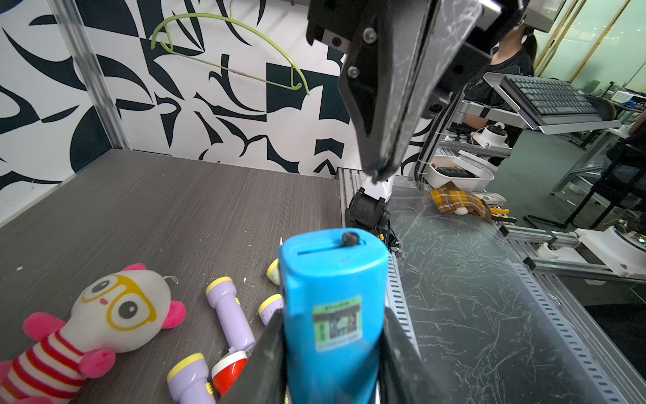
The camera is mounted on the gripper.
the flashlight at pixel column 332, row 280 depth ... 64 millimeters
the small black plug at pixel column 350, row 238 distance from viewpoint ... 80 millimeters
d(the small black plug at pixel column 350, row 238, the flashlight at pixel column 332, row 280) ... 19 millimeters
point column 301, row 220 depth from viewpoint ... 610 millimeters
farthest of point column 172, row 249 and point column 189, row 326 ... point column 172, row 249
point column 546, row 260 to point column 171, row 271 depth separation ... 184 millimeters
